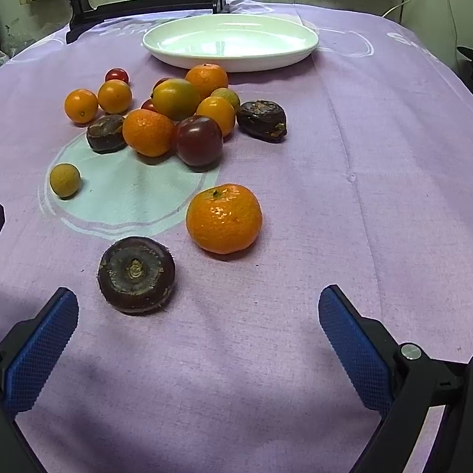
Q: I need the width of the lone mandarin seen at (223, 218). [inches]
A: 1.7 inches
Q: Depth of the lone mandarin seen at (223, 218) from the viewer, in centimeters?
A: 16.1 centimeters
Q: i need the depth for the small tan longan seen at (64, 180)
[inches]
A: 8.3 inches
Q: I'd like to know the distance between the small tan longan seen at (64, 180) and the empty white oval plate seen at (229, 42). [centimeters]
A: 35.6 centimeters
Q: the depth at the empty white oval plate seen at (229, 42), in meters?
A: 0.426 meters
